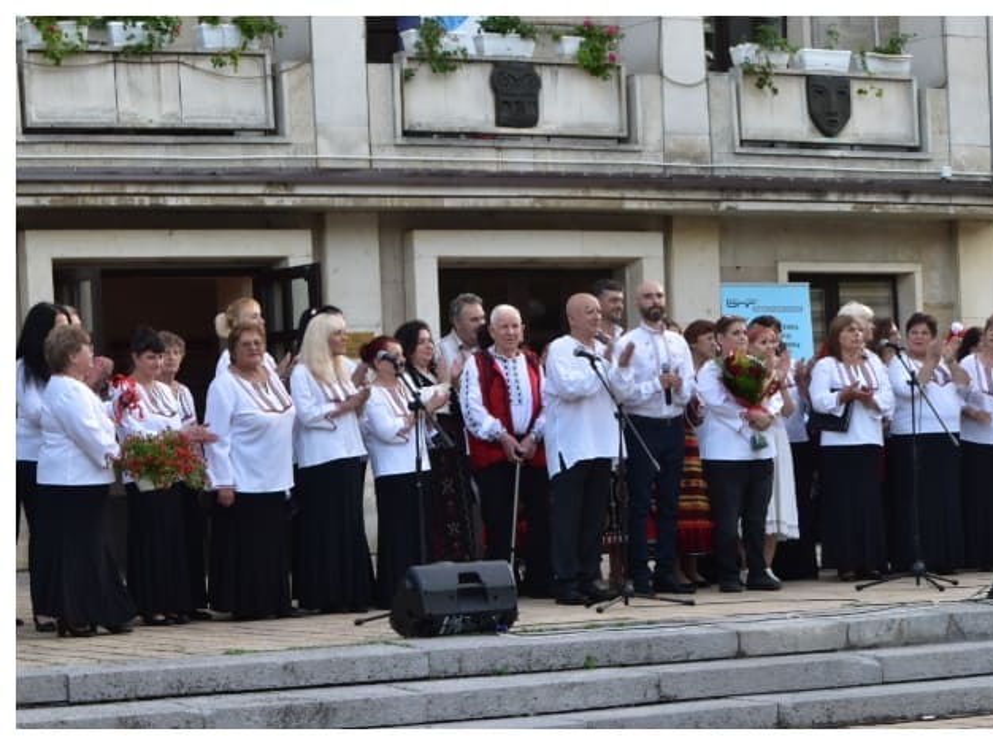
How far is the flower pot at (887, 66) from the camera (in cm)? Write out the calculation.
Opposite edges: (863, 63), (911, 66)
Real span ≈ 39.8 cm
Span in pixels = √((911 − 863)² + (66 − 63)²) = 48 px
Focal length ≈ 2620 px
Distance = focal length × real span / span in pixels = 2620 × 39.8 / 48 = 2172.4 cm
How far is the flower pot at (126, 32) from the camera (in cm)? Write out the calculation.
Opposite edges: (107, 33), (145, 33)
Real span ≈ 26.6 cm
Span in pixels = 145 − 107 = 38 px
Distance = focal length × real span / span in pixels = 2620 × 26.6 / 38 = 1834.0 cm
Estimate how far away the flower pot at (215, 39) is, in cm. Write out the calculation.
Opposite edges: (196, 37), (241, 37)
Real span ≈ 32.3 cm
Span in pixels = 241 − 196 = 45 px
Distance = focal length × real span / span in pixels = 2620 × 32.3 / 45 = 1880.6 cm
